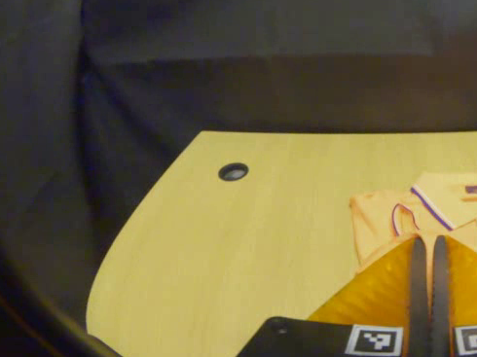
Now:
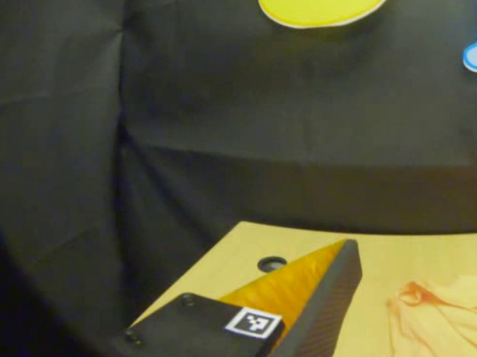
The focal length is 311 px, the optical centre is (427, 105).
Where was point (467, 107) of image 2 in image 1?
[432, 1]
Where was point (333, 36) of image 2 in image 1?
out of view
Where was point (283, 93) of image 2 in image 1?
out of view
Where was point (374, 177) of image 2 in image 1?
[336, 71]
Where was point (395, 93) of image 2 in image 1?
out of view
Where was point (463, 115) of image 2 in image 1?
[428, 9]
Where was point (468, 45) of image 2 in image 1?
out of view
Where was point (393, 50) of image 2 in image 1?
out of view
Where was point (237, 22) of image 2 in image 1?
out of view
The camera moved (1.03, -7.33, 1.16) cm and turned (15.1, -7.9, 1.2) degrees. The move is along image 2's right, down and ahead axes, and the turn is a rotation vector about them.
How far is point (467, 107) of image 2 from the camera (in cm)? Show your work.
In image 1: (432, 1)
Lens distortion: too large to triangulate
Depth ≈ 56.9 cm
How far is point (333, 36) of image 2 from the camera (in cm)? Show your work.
In image 1: out of view, so can't triangulate
Depth ≈ 56.1 cm
